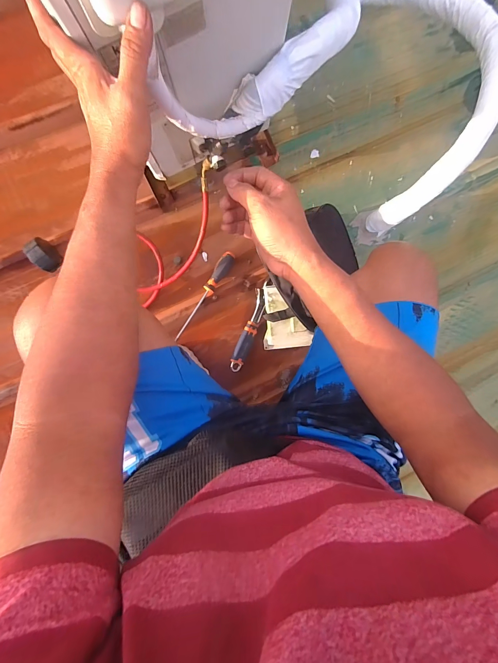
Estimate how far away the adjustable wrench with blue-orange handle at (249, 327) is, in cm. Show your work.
Opposite edges: (263, 288), (232, 372)
Real span ≈ 22.1 cm
Apparent span = √((263 − 232)² + (372 − 288)²) = 90 px
Focal length ≈ 310 px
Distance from the camera = focal length × real span / apparent span = 310 × 22.1 / 90 = 76.1 cm
